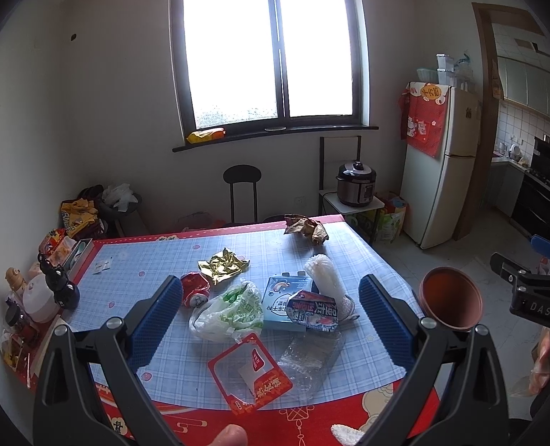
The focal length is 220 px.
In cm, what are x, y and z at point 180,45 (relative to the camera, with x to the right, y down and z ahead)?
(-63.7, -119.5, 101.7)

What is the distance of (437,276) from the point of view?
1.955 feet

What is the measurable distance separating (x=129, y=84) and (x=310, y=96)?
134.5 cm

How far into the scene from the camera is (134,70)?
3.126ft

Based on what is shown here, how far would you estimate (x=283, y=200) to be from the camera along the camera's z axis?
5.772ft

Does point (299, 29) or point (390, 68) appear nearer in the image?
point (299, 29)

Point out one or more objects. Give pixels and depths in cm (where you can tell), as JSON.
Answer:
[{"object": "white foam net sleeve", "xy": [325, 278]}, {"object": "light blue carton", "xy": [283, 302]}, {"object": "clear plastic sheet", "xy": [307, 358]}, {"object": "crushed red can", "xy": [196, 288], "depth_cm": 56.4}, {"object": "torn wrapper", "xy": [312, 310], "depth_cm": 44.4}, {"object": "brown crumpled paper", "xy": [307, 229], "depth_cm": 71.4}]

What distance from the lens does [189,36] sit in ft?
3.333

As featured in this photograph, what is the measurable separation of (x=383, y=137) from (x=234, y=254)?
1.666 metres

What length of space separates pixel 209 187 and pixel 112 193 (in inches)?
27.77

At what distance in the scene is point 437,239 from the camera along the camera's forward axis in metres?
1.598

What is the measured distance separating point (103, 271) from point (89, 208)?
2.120 feet

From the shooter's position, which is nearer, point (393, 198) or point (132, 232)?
point (132, 232)

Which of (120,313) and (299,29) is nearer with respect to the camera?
(120,313)

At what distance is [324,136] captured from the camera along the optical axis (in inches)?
60.70

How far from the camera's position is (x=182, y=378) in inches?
14.37

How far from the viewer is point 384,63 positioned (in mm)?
1276

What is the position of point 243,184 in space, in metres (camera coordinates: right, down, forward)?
(-0.233, -0.281, 1.588)
